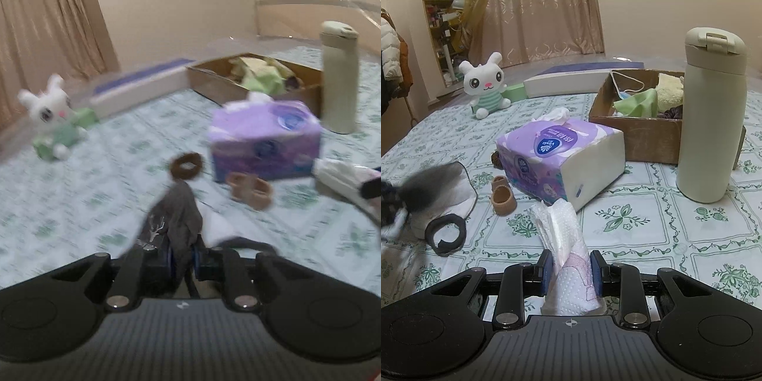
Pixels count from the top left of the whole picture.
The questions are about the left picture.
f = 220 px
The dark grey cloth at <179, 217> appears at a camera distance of 0.136 m.
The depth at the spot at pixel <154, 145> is 0.376 m.
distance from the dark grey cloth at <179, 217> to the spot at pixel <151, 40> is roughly 1.436 m
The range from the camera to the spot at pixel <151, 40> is 1.152 m.
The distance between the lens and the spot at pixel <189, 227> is 0.131 m.
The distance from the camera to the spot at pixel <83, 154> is 0.424 m.
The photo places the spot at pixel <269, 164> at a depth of 0.238 m.
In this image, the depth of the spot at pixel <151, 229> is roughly 0.138 m.
